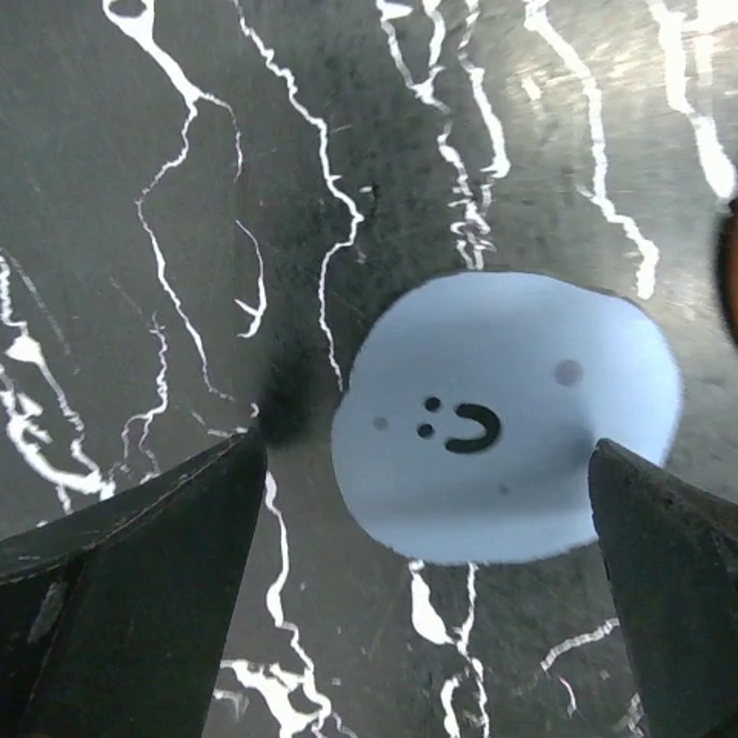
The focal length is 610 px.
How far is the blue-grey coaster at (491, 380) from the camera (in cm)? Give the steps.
Actual size ~ 8.7 cm
Edge pixels: (334, 418), (678, 418)
Apparent size = 678 - 334 = 344 px
Depth = focal length * actual size / apparent size = 610 * 8.7 / 344 = 15.4 cm
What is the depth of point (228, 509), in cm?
12.4
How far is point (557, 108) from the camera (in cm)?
12.5
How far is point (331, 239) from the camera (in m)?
0.14
